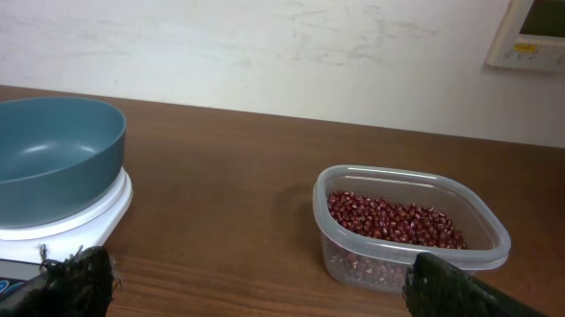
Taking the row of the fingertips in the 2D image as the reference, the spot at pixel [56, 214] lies above it.
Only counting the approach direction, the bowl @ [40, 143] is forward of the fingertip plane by 10.0in.
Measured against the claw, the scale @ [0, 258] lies left.
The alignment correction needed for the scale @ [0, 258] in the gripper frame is 8.7in left and 4.7in down.
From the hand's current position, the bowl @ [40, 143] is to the left.
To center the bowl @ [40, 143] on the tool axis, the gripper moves 10.1in left and 2.7in down.
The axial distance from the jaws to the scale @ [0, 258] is 4.9in.
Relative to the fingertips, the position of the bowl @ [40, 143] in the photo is higher.
